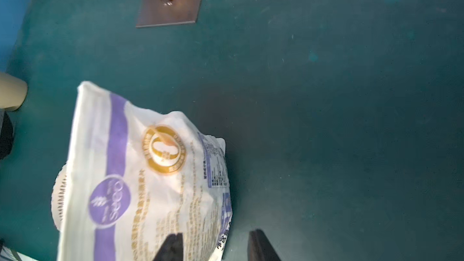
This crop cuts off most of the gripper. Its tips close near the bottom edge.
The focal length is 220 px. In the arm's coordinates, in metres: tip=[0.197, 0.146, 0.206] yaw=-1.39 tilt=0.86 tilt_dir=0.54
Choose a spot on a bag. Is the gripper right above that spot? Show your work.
Bag: pixel (149, 188)
Where the gripper would land: (270, 222)
Error right in the picture ≈ -0.064 m
Error up in the picture ≈ 0.029 m
Picture right, in the arm's axes = (cos(yaw), sin(yaw)) = (cos(-1.39), sin(-1.39)) = (0.180, -0.984)
Picture up, in the arm's axes = (-sin(yaw), cos(yaw)) = (0.984, 0.180)
Move = error right × picture right + error up × picture up = -0.064 × (0.180, -0.984) + 0.029 × (0.984, 0.180) = (0.017, 0.068) m
Target = tip + move = (0.197, 0.146) + (0.017, 0.068) = (0.214, 0.214) m
Length of the move = √(0.017² + 0.068²) = 0.070 m
Lined up (within 0.02 m)? 0.070 ≥ 0.02, so no
